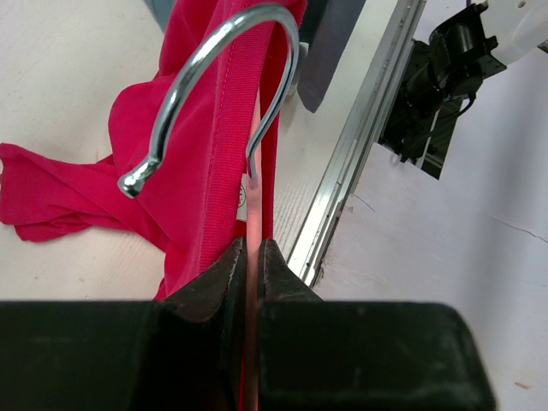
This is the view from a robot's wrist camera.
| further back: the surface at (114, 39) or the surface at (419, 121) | surface at (419, 121) |
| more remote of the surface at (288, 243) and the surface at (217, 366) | surface at (288, 243) |
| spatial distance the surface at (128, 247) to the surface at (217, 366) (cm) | 35.3 |
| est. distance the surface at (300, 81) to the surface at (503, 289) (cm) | 42.7 |
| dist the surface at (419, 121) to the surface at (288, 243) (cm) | 28.3 |
